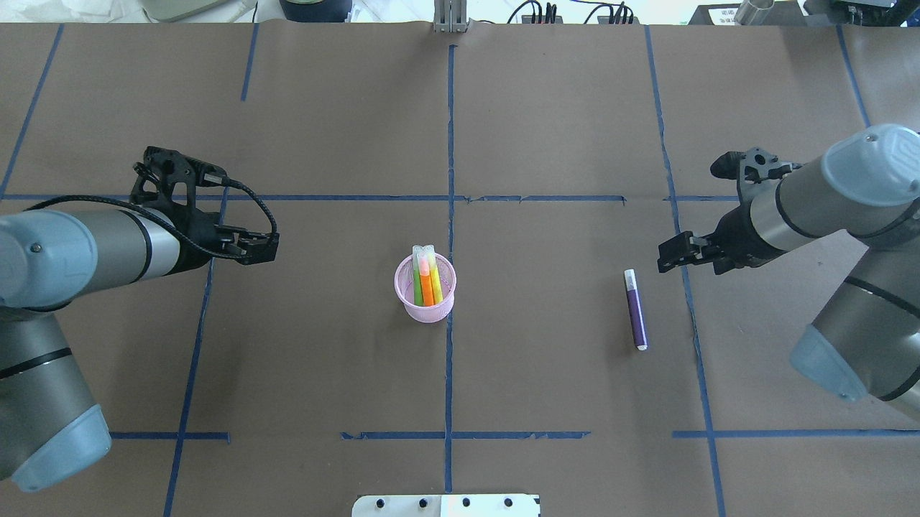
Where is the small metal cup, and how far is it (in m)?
(750, 12), 1.073 m
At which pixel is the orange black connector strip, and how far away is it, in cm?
(533, 19), 113.3 cm
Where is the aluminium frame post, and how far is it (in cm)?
(448, 16), 99.2 cm
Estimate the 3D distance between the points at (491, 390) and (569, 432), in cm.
13.1
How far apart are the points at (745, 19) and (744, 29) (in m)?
0.057
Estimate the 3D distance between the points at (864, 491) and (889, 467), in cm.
6.0
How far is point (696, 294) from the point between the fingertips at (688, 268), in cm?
11.6
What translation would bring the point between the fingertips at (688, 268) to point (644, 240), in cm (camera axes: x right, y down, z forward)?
-1.9, -4.6, 12.8
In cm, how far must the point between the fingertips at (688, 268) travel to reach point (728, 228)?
14.3
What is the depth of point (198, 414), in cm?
76.3
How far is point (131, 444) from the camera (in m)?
0.742
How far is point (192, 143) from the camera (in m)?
0.933
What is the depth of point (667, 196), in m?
0.902
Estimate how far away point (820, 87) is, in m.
0.983
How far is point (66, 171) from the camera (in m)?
0.910
